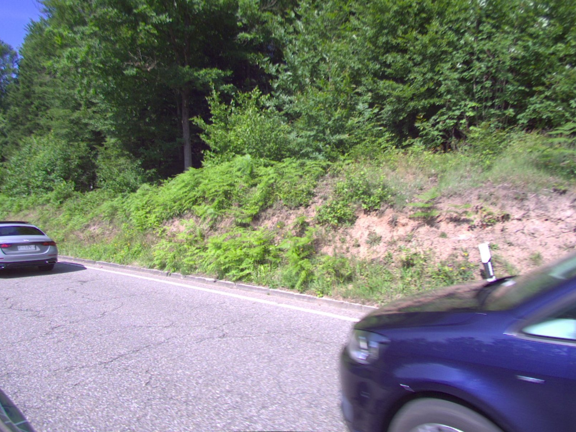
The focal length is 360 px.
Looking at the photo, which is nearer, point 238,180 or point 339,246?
point 339,246

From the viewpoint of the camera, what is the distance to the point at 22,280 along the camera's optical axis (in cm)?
906

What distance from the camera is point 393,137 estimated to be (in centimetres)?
1117

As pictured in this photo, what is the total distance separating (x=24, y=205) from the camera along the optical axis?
85.4 ft

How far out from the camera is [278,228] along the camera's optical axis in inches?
343

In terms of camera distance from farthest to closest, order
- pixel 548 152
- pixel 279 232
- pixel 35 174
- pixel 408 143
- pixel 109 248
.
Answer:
1. pixel 35 174
2. pixel 109 248
3. pixel 408 143
4. pixel 279 232
5. pixel 548 152

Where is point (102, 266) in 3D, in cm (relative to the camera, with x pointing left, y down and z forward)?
(614, 163, 1168)

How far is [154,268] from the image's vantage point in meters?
10.0

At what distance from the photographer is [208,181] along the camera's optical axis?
36.6 feet

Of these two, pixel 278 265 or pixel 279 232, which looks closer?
pixel 278 265

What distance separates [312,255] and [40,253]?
21.3 feet

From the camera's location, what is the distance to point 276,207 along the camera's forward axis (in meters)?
9.27

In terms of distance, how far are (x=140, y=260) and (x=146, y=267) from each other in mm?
956

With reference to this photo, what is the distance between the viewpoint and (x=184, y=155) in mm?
18492

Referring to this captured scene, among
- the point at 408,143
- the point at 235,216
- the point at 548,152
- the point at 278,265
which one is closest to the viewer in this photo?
the point at 548,152

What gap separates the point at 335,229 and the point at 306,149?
3860mm

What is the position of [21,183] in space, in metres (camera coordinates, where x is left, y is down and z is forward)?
(20.02, -2.40, 26.32)

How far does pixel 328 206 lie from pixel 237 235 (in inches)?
107

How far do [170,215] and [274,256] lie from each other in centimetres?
600

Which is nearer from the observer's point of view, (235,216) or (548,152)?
(548,152)

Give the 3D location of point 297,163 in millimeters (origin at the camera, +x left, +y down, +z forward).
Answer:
(-275, -1598, 11277)

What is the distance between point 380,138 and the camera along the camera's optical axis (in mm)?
11527

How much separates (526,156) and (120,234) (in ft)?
42.7
